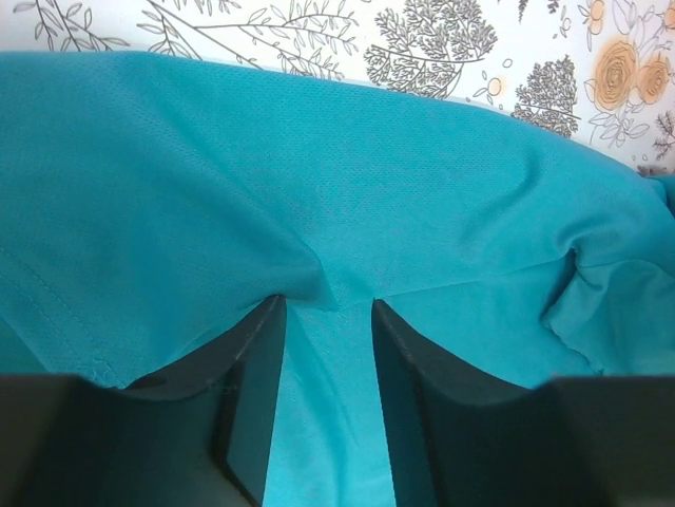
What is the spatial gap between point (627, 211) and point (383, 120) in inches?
6.49

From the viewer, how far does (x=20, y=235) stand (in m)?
0.141

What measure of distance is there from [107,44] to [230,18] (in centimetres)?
4.5

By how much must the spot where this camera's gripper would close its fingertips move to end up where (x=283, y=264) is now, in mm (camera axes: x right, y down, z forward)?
(-19, -15, 31)

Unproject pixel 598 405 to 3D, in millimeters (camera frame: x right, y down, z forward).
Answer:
(21, 12, 32)

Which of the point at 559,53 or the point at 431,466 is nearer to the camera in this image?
the point at 431,466

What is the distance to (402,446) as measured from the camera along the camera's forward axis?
0.253ft

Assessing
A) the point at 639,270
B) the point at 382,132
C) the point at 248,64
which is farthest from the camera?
the point at 639,270

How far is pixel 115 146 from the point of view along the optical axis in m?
0.142

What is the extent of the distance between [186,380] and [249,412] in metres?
0.016

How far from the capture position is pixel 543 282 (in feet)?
0.921

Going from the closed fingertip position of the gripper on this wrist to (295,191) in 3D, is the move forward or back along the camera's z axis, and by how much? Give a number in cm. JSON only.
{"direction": "forward", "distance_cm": 3.1}

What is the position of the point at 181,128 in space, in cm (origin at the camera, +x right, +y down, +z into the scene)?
(-5.4, -4.7, 15.1)

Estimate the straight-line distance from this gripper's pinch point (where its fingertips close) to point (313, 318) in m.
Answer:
0.061

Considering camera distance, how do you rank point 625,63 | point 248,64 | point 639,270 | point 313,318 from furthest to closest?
point 639,270
point 625,63
point 313,318
point 248,64

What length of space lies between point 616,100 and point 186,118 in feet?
0.864

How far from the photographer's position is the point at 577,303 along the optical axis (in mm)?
280

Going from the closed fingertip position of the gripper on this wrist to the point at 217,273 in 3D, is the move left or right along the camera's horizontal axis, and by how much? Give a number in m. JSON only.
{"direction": "left", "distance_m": 0.044}

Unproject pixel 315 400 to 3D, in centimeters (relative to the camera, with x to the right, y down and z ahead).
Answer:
(-0.7, 7.9, 22.7)

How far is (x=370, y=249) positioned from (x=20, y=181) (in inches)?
5.60

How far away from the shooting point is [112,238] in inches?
6.03

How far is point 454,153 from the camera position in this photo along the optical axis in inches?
7.91

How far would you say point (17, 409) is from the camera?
32 mm

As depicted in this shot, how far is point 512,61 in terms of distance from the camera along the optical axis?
0.710 feet

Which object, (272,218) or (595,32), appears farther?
(595,32)

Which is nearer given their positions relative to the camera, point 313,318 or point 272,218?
point 272,218

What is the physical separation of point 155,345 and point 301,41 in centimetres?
13.8
